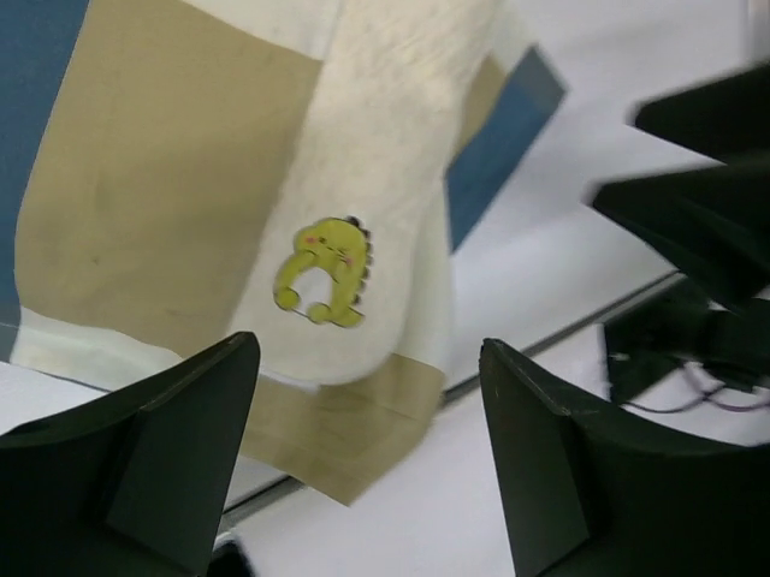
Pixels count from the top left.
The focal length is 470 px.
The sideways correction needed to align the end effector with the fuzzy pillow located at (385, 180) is 5 mm to the right.
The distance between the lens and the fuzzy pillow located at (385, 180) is 257 mm.
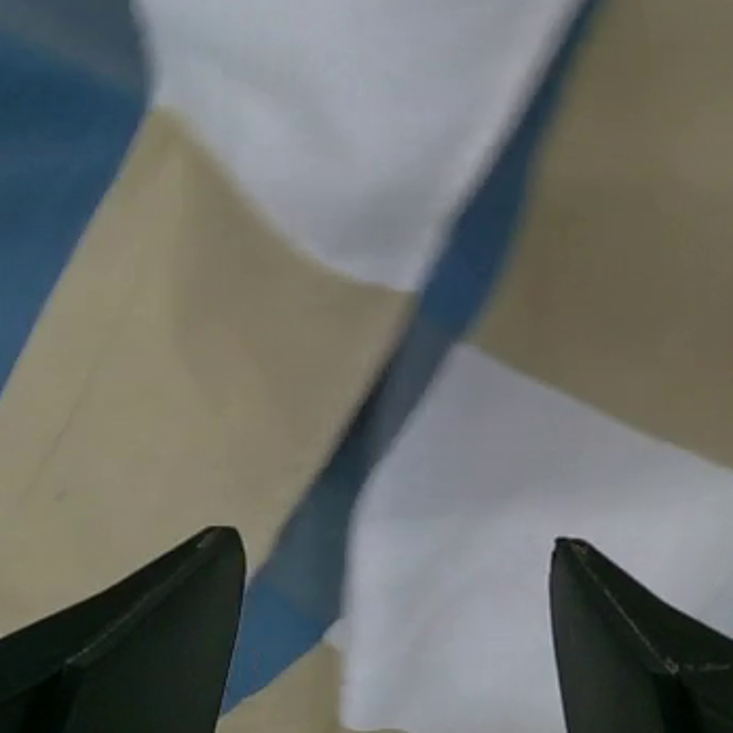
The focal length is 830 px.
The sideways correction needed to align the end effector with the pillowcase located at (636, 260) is 69 mm to the right.
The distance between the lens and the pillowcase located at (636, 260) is 249 mm.
